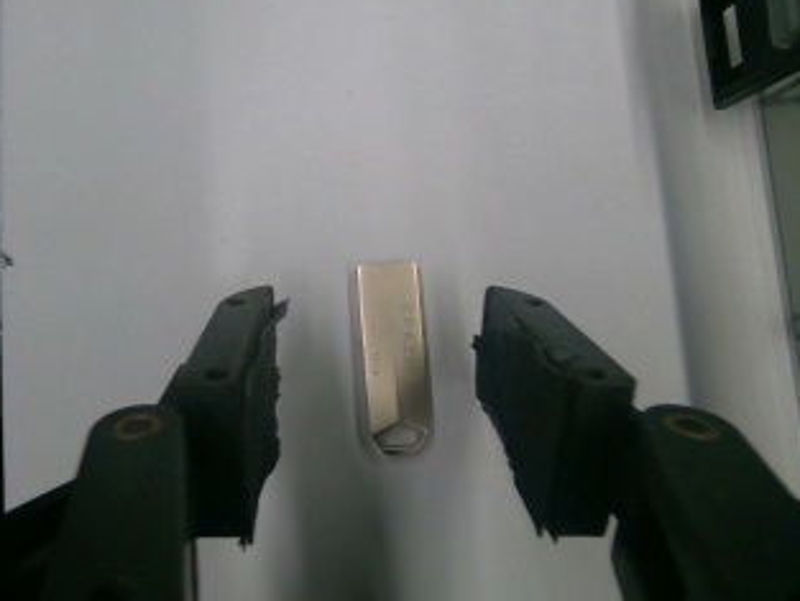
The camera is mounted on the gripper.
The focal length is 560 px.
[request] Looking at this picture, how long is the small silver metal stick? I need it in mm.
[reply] It's 38 mm long.
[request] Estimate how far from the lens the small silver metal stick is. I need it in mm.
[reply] Approximately 111 mm.
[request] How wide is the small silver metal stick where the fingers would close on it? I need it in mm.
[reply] It's about 13 mm across.
